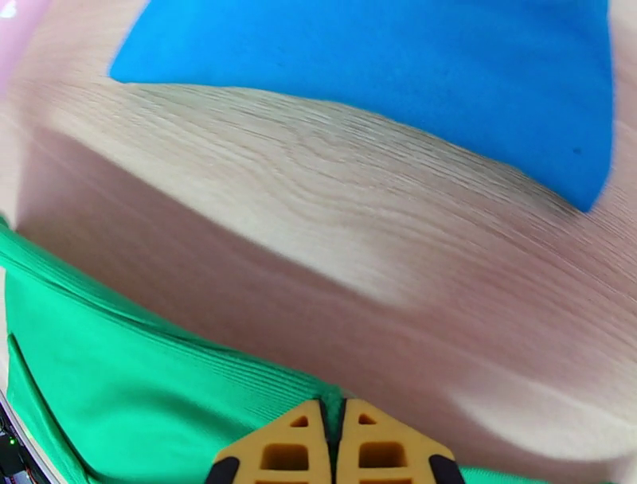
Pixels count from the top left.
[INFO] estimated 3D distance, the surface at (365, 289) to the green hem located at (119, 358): 136 mm.
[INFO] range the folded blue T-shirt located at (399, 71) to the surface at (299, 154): 51 mm.
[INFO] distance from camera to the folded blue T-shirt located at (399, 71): 92 mm.
